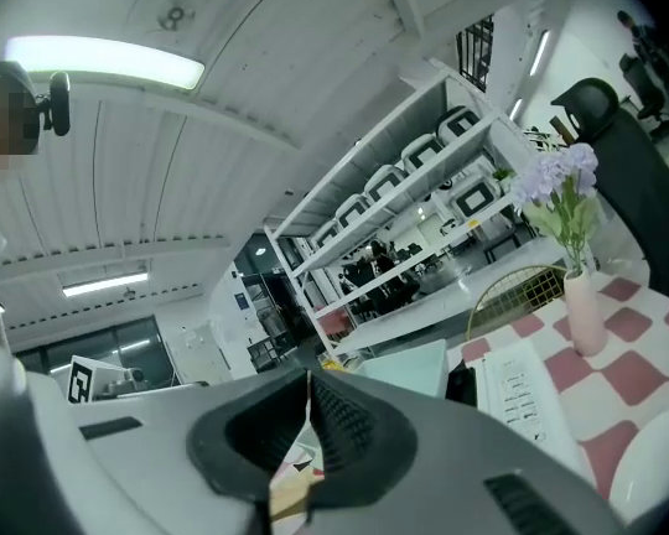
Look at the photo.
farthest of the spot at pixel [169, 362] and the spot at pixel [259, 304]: the spot at pixel [259, 304]
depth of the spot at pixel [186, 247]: 8 feet
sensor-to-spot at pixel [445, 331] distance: 5 feet
